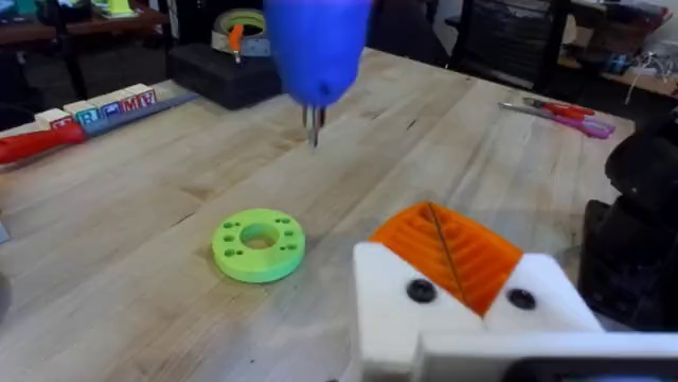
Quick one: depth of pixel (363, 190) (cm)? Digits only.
49.4

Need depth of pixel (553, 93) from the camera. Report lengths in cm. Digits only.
178.7

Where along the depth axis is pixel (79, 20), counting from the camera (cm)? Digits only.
126.5

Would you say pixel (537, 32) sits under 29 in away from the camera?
No

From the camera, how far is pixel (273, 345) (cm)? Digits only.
31.0

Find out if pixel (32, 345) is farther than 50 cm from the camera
No

